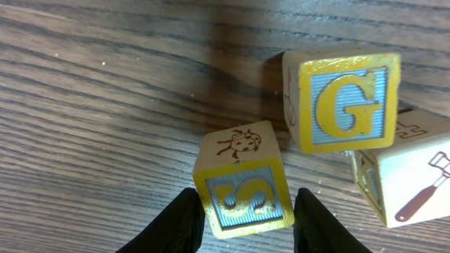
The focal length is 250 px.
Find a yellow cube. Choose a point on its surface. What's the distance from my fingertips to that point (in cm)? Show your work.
Where the fingertips would meet: at (237, 202), depth ≈ 9.5 cm
Yellow cube: at (237, 173), depth ≈ 7.9 cm
Forward = object depth − fingertip depth = 7.9 − 9.5 = -1.6 cm
Right of the fingertips ≈ 0.0 cm
Down from the fingertips ≈ -1.5 cm
Distance = √(forward² + right² + down²) = √((-1.6)² + 0.0² + (-1.5)²) = 2.2 cm
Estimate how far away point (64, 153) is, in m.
0.116
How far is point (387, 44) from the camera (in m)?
0.099
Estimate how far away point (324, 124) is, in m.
0.077
